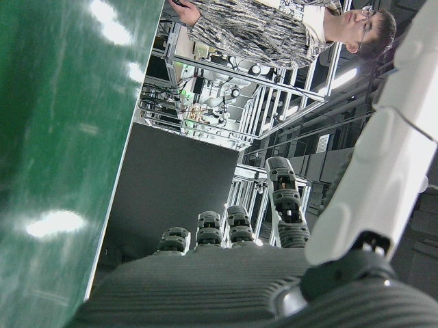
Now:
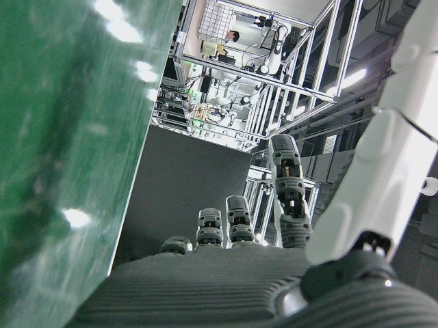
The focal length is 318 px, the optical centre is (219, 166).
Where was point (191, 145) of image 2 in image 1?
[181, 144]
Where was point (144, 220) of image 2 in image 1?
[135, 217]
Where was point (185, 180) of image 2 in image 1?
[175, 177]
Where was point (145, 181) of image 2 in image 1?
[136, 179]
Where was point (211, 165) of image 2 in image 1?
[199, 162]
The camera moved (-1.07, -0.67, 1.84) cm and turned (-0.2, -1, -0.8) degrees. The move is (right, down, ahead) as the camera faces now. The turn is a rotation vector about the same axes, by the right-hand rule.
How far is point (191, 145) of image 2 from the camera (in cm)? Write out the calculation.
Same point in image 1: (181, 144)
Lens distortion: small
With the camera's turn undone = (181, 144) rotated by (0.2, 1, 0.8) degrees = (187, 142)
Shift in x = 187 - 191 = -4 px, too small to triangulate
Depth by eye ≈ 55.2 cm
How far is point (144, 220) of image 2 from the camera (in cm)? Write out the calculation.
Same point in image 1: (135, 217)
Lens distortion: small
With the camera's turn undone = (135, 217) rotated by (0.2, 1, 0.8) degrees = (140, 215)
Shift in y = 215 - 220 = -5 px, too small to triangulate
Depth by eye ≈ 60.5 cm
